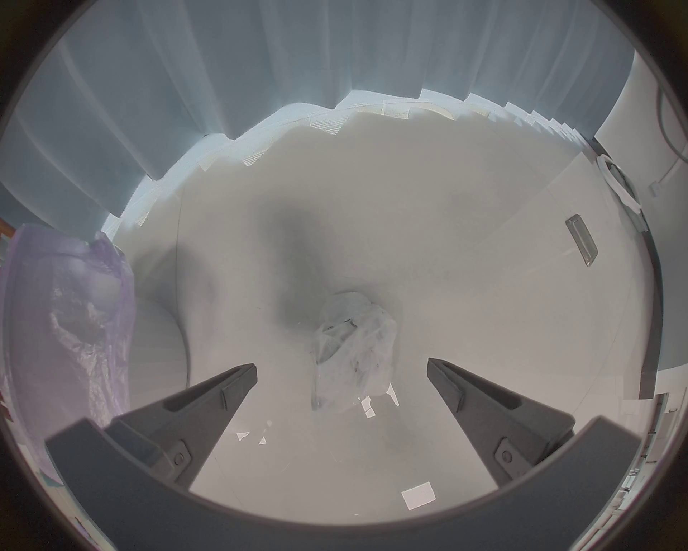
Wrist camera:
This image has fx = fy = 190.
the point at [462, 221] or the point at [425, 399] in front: point at [425, 399]
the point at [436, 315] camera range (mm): 192
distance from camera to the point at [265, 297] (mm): 207
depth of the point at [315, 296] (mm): 205
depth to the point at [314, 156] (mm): 269
